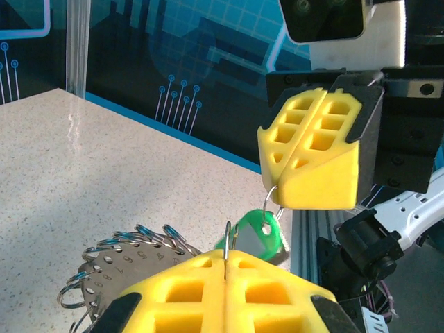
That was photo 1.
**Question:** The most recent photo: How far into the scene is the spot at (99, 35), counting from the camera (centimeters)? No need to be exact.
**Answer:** The spot at (99, 35) sits about 71 cm away.

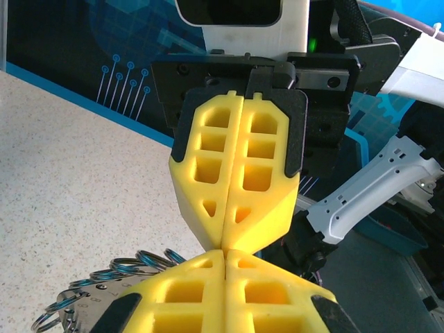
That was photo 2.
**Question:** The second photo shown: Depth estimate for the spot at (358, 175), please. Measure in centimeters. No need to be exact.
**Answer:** Its depth is about 42 cm.

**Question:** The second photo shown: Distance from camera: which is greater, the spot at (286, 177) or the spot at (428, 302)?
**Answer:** My answer is the spot at (428, 302).

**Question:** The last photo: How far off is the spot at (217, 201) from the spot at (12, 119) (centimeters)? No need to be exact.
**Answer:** Around 60 cm.

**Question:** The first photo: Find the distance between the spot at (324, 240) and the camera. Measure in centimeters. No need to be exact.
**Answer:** That's 56 cm.

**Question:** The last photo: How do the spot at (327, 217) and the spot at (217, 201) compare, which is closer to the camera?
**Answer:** It's the spot at (217, 201).

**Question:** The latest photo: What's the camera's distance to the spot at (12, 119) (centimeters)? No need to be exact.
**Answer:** Depth: 52 cm.

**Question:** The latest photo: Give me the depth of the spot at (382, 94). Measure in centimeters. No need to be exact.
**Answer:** About 65 cm from the camera.

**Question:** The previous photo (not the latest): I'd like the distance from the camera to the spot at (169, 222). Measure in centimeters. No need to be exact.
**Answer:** About 48 cm.

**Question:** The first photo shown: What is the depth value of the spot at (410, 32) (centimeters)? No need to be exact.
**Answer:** I'd say 18 cm.

